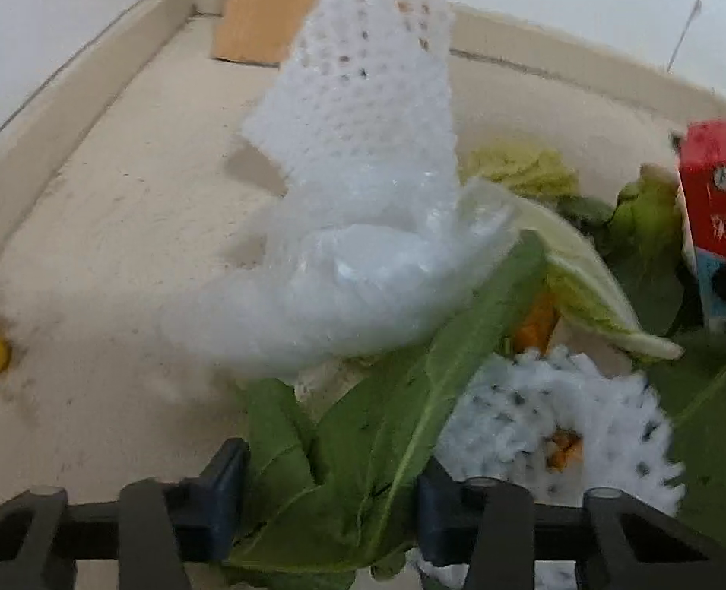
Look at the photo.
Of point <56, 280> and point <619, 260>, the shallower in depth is point <56, 280>.
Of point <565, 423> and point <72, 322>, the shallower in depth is point <565, 423>.
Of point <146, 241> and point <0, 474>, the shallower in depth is point <0, 474>.
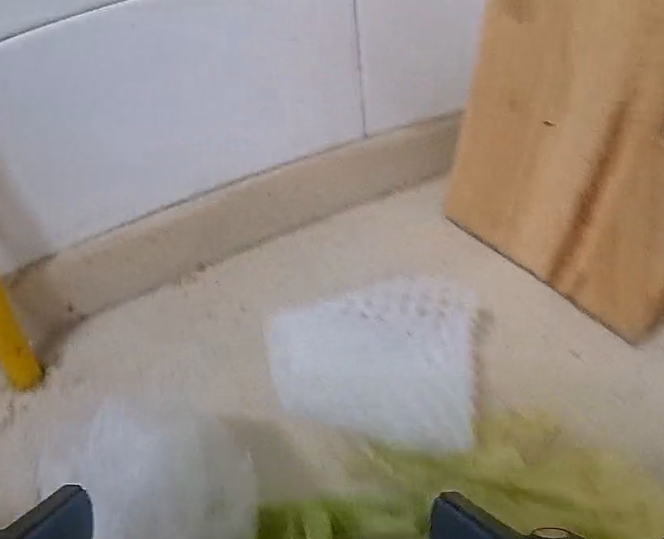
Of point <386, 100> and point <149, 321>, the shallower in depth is point <149, 321>.
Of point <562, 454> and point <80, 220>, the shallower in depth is point <562, 454>.
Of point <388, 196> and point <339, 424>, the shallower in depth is point <339, 424>.
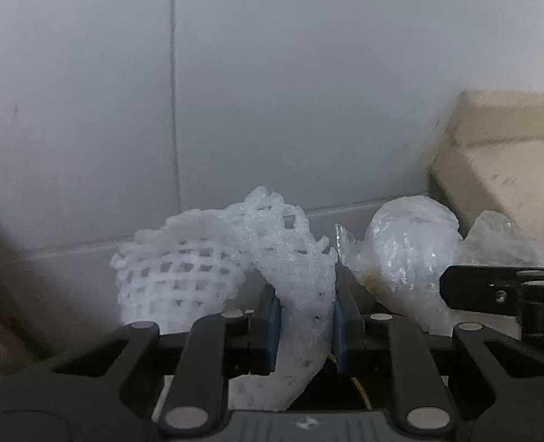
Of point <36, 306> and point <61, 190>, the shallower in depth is point <61, 190>.
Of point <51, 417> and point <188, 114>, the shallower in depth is point <51, 417>.
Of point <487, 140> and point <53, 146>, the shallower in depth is point <53, 146>.
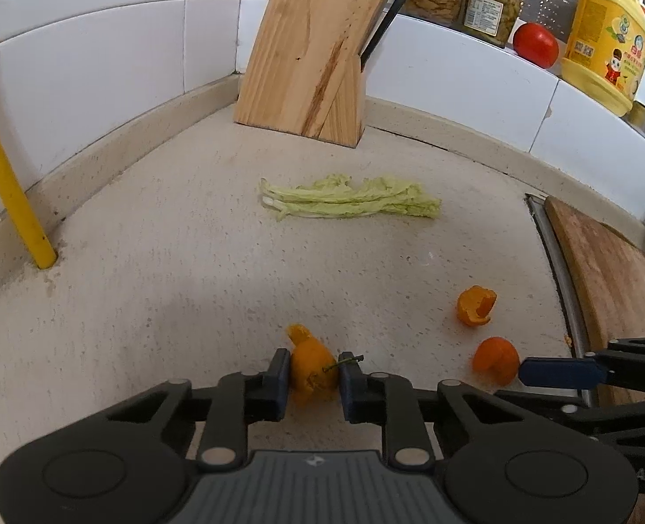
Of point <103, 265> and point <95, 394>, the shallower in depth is point <95, 394>.
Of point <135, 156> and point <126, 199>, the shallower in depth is point <126, 199>.
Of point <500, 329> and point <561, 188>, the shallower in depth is point <500, 329>.
